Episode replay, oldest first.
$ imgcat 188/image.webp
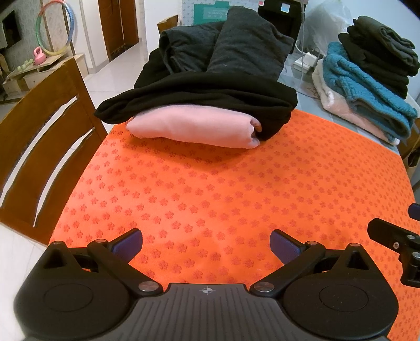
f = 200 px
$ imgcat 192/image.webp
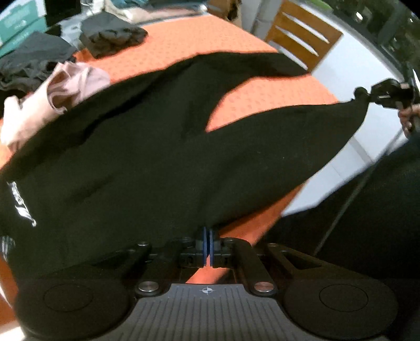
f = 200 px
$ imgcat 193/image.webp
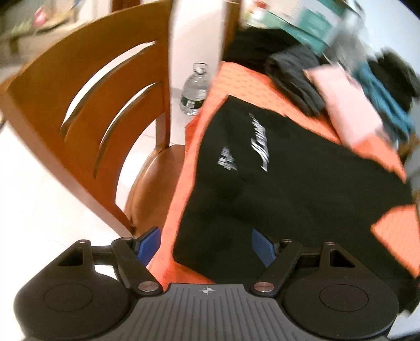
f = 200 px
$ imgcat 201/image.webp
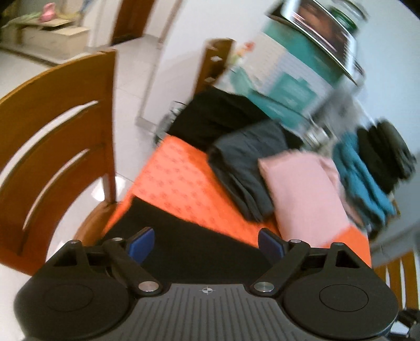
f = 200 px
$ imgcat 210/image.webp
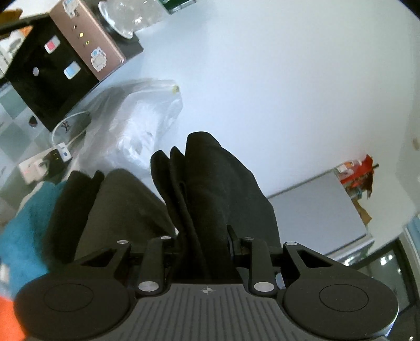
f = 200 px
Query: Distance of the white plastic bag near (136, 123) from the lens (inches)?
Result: 17.9
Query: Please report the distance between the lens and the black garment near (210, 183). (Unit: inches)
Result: 5.1
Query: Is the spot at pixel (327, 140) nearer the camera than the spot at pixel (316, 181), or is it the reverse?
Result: spot at pixel (327, 140)
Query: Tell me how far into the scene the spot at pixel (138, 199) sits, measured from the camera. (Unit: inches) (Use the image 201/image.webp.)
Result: 10.9
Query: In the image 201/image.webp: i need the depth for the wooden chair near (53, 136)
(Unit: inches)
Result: 10.4
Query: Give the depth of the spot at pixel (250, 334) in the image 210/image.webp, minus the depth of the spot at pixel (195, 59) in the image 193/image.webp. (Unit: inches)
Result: -43.9
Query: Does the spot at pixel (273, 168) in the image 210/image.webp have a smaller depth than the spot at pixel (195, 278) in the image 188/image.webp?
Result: No
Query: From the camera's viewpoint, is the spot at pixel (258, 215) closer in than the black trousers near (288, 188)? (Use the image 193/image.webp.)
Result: Yes
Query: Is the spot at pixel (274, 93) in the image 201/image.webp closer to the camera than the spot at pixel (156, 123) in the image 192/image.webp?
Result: No
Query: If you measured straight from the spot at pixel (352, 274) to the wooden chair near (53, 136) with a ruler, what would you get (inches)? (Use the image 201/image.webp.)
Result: 16.3
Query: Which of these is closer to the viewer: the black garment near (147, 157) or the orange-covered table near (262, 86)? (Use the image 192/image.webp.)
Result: black garment
